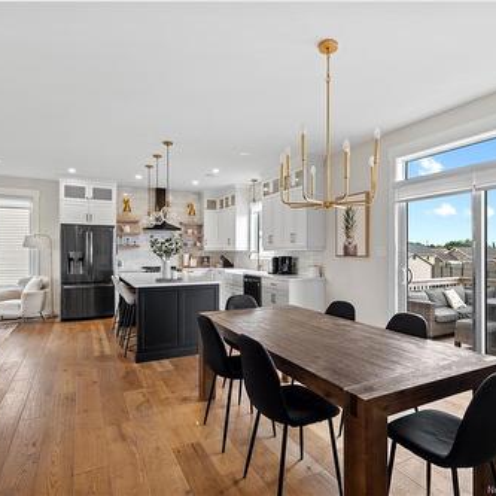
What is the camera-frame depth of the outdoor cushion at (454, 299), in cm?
398.0
